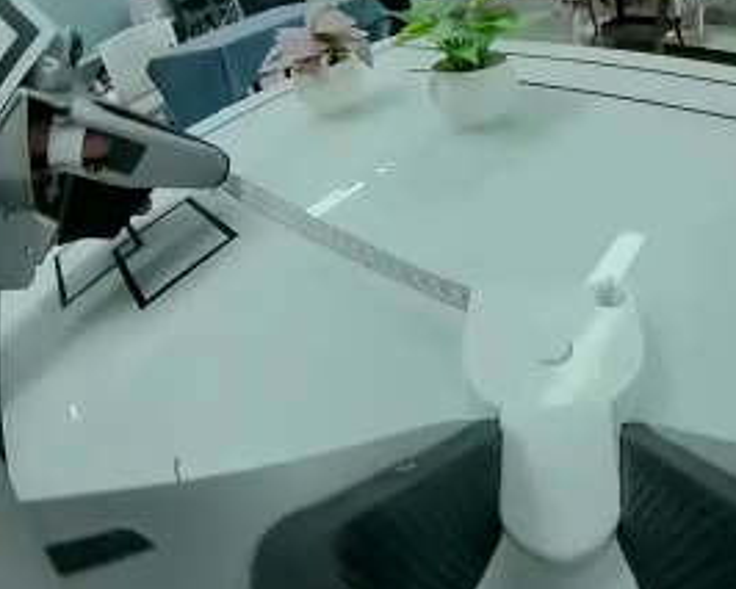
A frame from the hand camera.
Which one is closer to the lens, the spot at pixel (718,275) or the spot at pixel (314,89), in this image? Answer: The spot at pixel (718,275)
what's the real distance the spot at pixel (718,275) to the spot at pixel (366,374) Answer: 145 millimetres
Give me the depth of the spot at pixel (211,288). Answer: 238 millimetres
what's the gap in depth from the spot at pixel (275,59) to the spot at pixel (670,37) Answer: 1474 millimetres
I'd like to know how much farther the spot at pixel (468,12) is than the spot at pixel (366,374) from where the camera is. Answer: 66 millimetres
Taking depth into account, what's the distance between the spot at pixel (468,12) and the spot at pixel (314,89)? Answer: 153 millimetres
